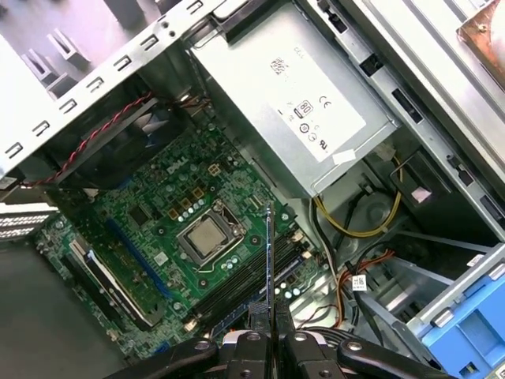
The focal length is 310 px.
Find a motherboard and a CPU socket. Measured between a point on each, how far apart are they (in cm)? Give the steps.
Motherboard: pixel (162, 253), depth ≈ 35.0 cm
CPU socket: pixel (216, 232), depth ≈ 34.7 cm
Difference in the image plane ≈ 6.6 cm
Depth difference = 35.0 - 34.7 = 0.3 cm
Distance = √(difference in the image plane² + depth difference²) = √(6.6² + 0.3²) = 6.6 cm
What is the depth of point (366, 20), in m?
0.199
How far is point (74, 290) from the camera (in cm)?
34.8
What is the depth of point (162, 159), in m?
0.354
